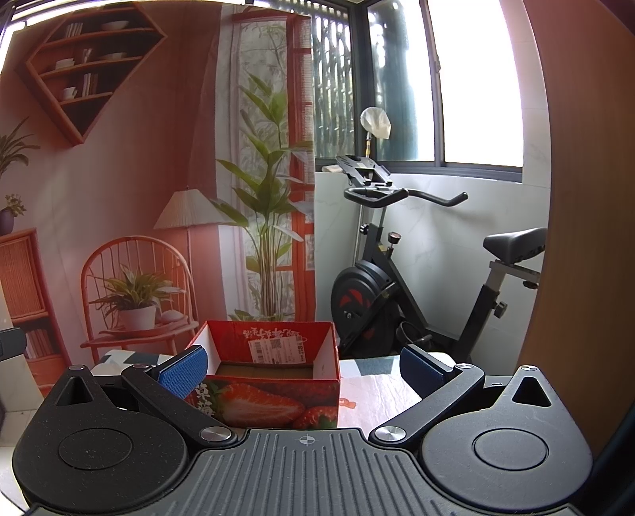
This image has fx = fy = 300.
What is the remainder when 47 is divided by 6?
The remainder is 5.
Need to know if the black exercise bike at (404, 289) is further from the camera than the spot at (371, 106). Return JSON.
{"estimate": false}
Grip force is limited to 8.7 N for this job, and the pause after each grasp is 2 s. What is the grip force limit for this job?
8.7 N
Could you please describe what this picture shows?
A gripper faces an open red box with strawberry images on a table, with an exercise bike by a window and a printed room scene with plants and a chair behind it.
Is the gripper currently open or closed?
The gripper is open.
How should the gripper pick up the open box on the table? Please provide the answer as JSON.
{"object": "open red cardboard box", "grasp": "pinch one upright side wall near its top edge", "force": "gentle, to avoid crushing the cardboard", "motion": "lift slowly and keep the box level"}
